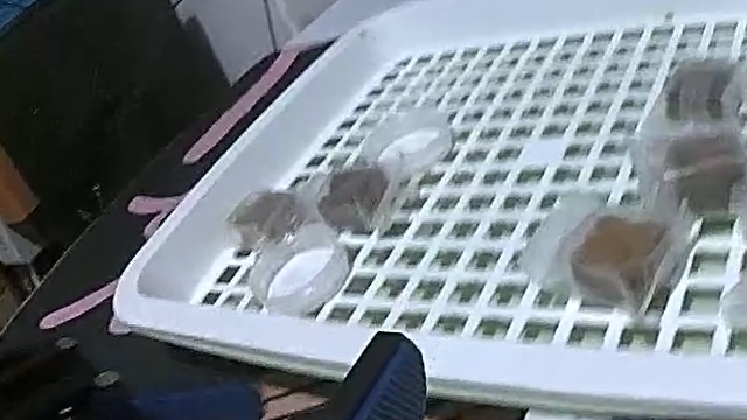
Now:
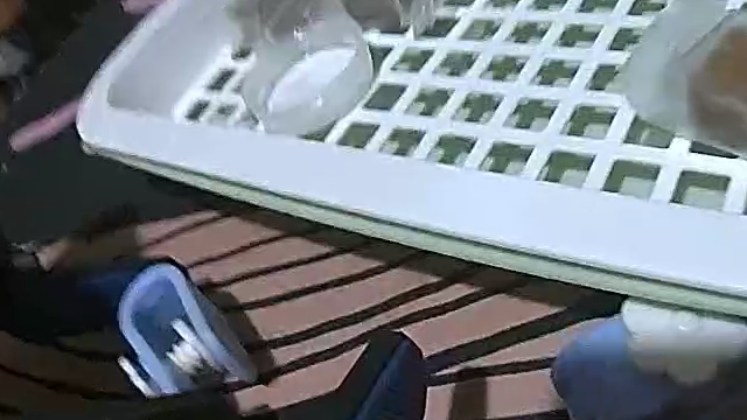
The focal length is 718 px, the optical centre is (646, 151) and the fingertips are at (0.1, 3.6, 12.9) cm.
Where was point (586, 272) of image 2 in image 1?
[495, 394]
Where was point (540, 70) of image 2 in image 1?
[473, 258]
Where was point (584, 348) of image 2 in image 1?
out of view
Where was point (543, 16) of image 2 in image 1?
[474, 216]
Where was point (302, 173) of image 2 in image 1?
[299, 339]
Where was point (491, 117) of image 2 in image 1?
[438, 296]
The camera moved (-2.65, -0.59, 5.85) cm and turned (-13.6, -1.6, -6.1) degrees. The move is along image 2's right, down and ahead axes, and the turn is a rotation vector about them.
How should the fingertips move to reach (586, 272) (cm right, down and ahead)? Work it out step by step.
Same point in image 1: (495, 394)
Lens distortion: too large to triangulate
Depth: about 12.0 cm
Right of the camera = (x - centre x) * depth / focal length = (586 - 646) * 12.0 / 718 = -1.0 cm
Down from the camera = (y - centre y) * depth / focal length = (272 - 151) * 12.0 / 718 = 2.0 cm
Offset = (right, down, depth) - fingertips = (-1.0, 2.0, 12.0) - (0.1, 3.6, 12.9) = (-1.1, -1.6, -0.9) cm
Between the fingers? maybe
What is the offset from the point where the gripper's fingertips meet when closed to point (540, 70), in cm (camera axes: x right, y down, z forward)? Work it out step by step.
Same point in image 1: (473, 258)
Lens distortion: too large to triangulate
Depth: about 19.1 cm
Right of the camera = (x - centre x) * depth / focal length = (540 - 646) * 19.1 / 718 = -2.8 cm
Down from the camera = (y - centre y) * depth / focal length = (70 - 151) * 19.1 / 718 = -2.2 cm
Offset = (right, down, depth) - fingertips = (-2.8, -2.2, 19.1) - (0.1, 3.6, 12.9) = (-2.9, -5.8, 6.2) cm
Between the fingers? no
